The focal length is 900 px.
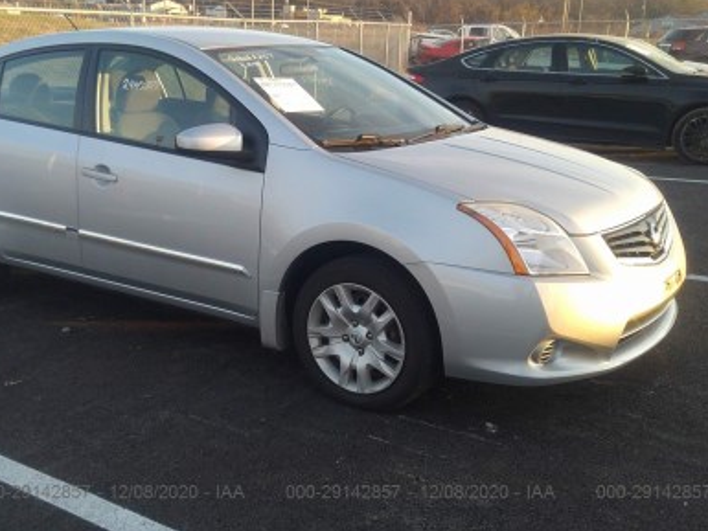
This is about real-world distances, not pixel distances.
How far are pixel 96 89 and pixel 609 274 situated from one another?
2.77 meters

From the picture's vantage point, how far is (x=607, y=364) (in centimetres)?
383

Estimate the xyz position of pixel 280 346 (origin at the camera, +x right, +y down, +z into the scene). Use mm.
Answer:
(-344, 377, 4180)

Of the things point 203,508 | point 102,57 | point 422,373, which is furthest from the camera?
point 102,57

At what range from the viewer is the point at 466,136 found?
4744mm

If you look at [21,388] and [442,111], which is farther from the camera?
[442,111]

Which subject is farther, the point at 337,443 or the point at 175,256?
the point at 175,256

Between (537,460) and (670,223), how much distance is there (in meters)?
1.55

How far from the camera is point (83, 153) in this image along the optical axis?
4.64 metres

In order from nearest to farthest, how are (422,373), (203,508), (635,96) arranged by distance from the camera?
1. (203,508)
2. (422,373)
3. (635,96)

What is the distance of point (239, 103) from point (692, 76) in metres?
8.46

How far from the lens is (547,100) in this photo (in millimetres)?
11772

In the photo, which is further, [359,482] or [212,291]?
[212,291]

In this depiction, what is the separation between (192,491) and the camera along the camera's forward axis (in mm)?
3283

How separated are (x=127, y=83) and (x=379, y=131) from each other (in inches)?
53.2

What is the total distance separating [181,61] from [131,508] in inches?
91.7

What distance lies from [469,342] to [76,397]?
1.81 metres

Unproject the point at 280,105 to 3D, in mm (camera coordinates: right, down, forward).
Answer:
(-353, -764, 4285)

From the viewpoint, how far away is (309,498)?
3.27m

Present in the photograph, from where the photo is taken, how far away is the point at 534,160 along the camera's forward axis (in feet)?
14.5

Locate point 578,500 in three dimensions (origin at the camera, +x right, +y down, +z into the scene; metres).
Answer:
(0.80, 0.85, 3.32)

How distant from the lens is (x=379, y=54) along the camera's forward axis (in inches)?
783

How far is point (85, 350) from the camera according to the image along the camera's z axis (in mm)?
4641
